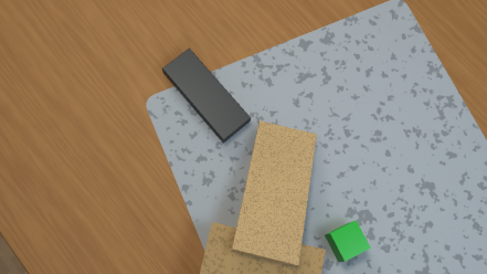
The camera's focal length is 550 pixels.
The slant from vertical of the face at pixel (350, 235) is 90 deg.
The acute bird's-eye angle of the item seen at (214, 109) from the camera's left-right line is 49 deg.
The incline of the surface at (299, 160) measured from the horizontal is 18 deg.
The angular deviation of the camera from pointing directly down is 14 deg.
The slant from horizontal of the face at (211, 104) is 0 deg.
